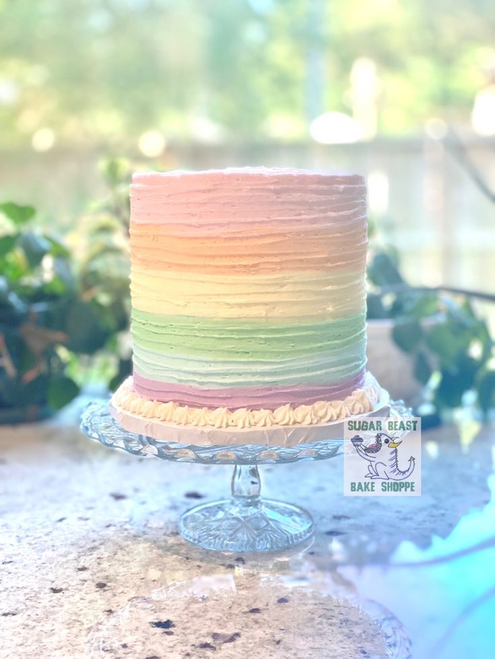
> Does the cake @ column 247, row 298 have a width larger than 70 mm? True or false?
true
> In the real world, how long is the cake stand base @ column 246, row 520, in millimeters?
108 mm
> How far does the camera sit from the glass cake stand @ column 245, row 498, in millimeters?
1016 mm
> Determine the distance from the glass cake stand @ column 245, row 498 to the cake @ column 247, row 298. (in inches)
7.7 in
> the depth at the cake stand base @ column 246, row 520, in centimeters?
100.6 cm
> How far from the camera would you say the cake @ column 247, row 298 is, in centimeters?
90.8 cm
